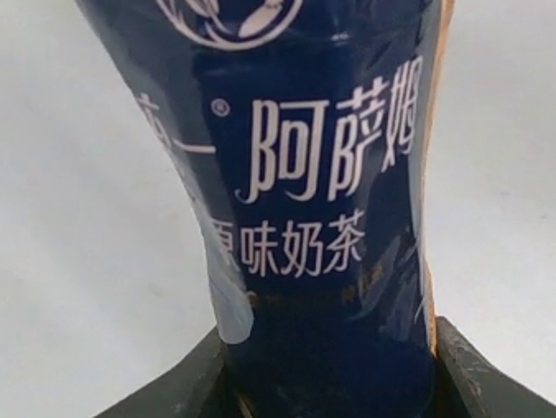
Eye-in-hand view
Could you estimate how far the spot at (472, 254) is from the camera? 31.0cm.
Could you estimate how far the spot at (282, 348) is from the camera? 9.7cm.
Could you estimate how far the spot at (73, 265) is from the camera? 36.3cm.
